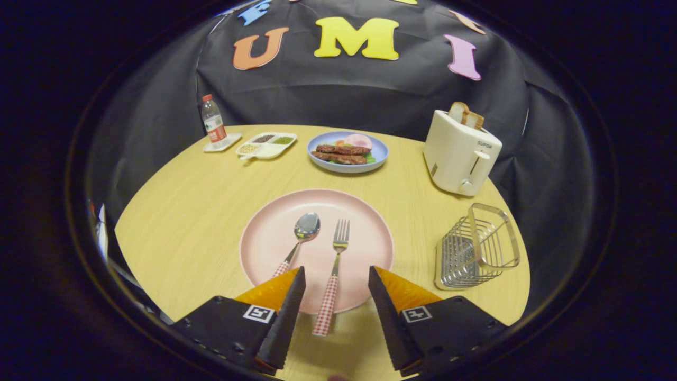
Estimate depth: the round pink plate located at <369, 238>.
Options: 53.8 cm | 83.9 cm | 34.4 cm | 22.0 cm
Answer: 22.0 cm
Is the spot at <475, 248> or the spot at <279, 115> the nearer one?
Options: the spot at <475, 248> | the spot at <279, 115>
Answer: the spot at <475, 248>
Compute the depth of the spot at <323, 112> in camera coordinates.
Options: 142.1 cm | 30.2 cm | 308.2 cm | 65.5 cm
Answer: 65.5 cm
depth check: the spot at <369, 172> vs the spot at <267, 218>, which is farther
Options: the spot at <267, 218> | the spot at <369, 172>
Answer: the spot at <369, 172>
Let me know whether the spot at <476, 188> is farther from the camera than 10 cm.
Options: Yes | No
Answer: Yes
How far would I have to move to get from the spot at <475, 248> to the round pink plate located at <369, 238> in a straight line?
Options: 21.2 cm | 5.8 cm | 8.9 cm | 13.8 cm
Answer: 13.8 cm
